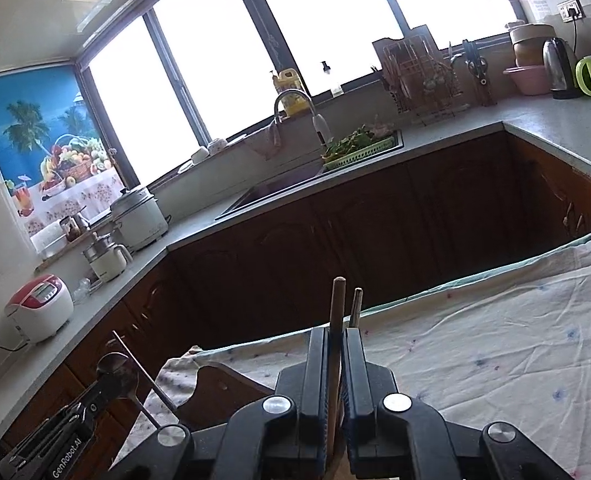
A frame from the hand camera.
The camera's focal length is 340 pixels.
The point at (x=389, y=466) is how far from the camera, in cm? Estimated at 6.2 cm.
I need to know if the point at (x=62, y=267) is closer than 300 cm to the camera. yes
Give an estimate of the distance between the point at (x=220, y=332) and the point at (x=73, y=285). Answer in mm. Approximately 815 mm.
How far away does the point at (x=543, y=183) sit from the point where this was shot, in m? Approximately 0.712 m.
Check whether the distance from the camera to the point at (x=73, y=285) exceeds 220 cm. no
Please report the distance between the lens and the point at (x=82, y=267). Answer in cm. The camera is 156.2 cm from the point at (x=82, y=267).
